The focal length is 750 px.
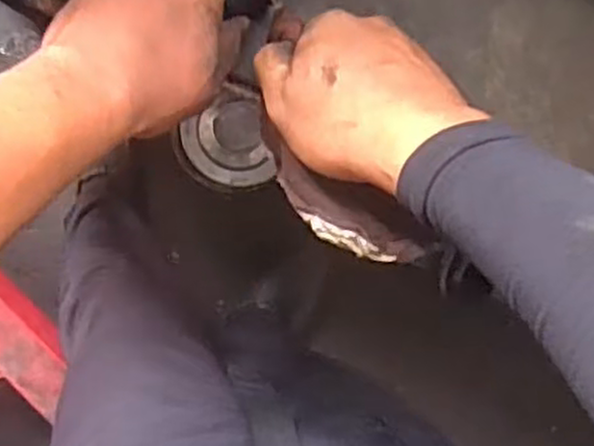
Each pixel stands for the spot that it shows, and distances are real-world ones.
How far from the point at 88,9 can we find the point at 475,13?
0.269m

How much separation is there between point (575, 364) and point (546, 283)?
33mm

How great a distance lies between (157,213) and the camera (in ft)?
4.261

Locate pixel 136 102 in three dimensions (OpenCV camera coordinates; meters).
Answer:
(-0.087, -0.064, 0.394)

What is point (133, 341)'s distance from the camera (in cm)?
67.2

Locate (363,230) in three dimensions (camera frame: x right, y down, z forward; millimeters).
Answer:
(35, 4, 423)

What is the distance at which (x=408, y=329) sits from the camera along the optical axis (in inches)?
48.63

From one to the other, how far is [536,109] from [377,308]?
73.5 cm

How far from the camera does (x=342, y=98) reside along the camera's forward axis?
0.388 m

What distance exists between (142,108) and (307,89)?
0.294 feet

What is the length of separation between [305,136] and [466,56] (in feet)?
0.625

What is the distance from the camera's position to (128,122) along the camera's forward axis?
390 mm

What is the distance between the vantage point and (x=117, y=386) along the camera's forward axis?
625mm

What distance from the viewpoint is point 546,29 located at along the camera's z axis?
1.771ft

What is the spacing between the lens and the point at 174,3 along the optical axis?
1.387ft

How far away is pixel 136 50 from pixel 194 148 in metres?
0.731

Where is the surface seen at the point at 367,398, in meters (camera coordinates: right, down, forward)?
(0.079, 0.205, 0.892)

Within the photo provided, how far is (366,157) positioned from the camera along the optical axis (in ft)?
1.242

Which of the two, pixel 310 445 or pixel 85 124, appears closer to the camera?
pixel 85 124
